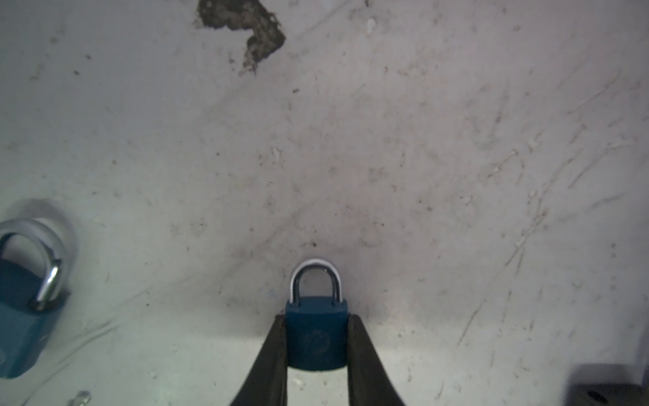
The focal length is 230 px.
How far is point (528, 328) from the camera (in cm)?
9.6
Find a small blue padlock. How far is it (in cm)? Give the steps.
Pixel: (316, 315)
Opposite edges: (285, 314), (347, 314)
Apparent size = 347 − 285 = 62 px
True size ≈ 2.4 cm
Distance from the camera = focal length × true size / apparent size = 230 × 2.4 / 62 = 8.9 cm
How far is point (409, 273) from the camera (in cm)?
9.4
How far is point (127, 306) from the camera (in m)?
0.101
